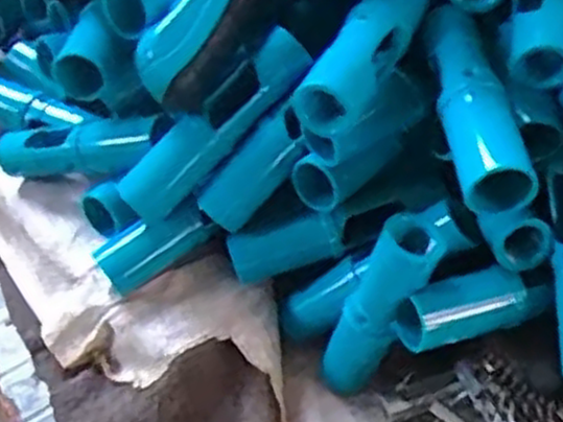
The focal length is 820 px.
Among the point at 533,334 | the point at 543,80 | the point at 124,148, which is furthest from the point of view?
the point at 124,148

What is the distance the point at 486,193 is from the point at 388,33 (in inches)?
3.67

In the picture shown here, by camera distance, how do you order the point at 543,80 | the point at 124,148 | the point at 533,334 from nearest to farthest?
the point at 543,80
the point at 533,334
the point at 124,148

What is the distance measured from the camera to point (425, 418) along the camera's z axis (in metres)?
0.431

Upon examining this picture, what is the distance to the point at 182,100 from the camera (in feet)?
1.368

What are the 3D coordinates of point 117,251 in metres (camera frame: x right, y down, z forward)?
(-0.089, 0.022, 0.447)

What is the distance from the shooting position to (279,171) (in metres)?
0.429

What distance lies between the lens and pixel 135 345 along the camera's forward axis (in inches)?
17.33

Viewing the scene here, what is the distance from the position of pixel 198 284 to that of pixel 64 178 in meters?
0.115

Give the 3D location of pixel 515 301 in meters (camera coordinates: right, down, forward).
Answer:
(0.114, 0.044, 0.394)

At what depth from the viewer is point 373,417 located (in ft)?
1.445

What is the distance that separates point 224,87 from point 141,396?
0.169m

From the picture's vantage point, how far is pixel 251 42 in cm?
43.5

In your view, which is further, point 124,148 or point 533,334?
point 124,148

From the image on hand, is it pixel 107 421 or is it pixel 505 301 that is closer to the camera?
pixel 505 301

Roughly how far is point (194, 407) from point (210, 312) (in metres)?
0.051

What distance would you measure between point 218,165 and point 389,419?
16.1 cm

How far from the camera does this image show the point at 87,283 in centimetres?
46.8

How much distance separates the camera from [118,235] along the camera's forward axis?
1.473 ft

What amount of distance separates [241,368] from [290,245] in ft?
0.231

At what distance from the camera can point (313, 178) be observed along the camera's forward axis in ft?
1.390

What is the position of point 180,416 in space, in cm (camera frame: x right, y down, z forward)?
(-5.3, 10.8, 43.4)
